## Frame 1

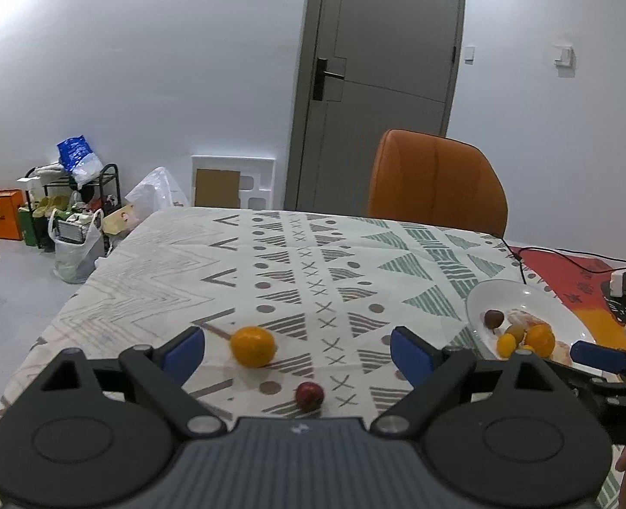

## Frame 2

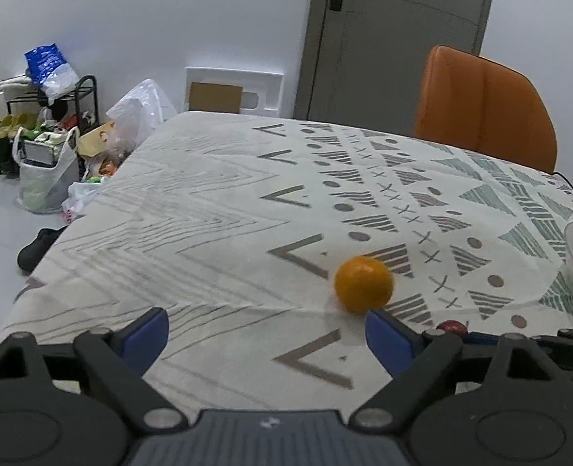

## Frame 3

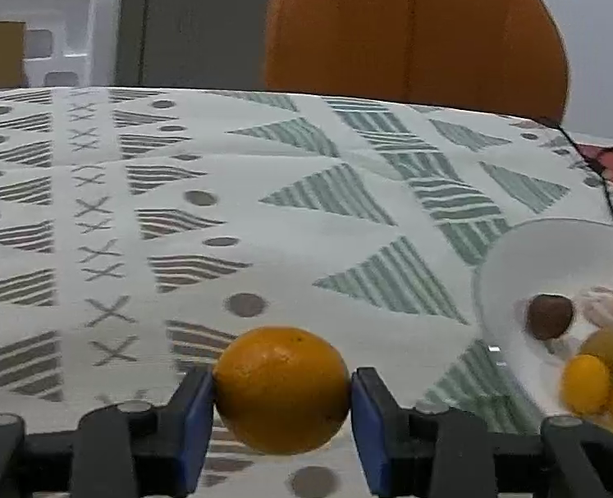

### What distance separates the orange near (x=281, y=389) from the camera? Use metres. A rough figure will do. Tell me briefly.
Roughly 0.14 m.

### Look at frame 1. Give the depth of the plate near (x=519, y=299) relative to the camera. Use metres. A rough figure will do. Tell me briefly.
Looks like 0.37 m.

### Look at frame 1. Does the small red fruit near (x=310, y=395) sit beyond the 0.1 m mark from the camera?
Yep

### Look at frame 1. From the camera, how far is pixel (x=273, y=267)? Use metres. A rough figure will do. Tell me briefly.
Maybe 0.41 m.

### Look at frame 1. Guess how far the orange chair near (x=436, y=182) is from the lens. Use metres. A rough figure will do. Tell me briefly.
The depth is 0.86 m.

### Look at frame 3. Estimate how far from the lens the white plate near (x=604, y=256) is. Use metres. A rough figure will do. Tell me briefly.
I'd say 0.32 m.

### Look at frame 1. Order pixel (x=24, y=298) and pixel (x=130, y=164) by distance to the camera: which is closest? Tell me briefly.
Pixel (x=24, y=298) is closest.

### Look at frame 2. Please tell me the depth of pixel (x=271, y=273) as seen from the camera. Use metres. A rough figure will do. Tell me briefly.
The depth is 0.24 m.

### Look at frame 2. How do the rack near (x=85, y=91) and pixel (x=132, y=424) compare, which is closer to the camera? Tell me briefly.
Pretty sure it's pixel (x=132, y=424).

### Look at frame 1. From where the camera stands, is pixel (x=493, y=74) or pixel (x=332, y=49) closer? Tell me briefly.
Pixel (x=493, y=74).

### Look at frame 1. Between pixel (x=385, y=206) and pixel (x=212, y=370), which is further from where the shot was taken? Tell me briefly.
Pixel (x=385, y=206).

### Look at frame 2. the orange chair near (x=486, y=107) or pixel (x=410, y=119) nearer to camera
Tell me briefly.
The orange chair near (x=486, y=107) sits closer.

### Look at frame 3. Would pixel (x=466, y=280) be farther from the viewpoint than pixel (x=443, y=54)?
Nope

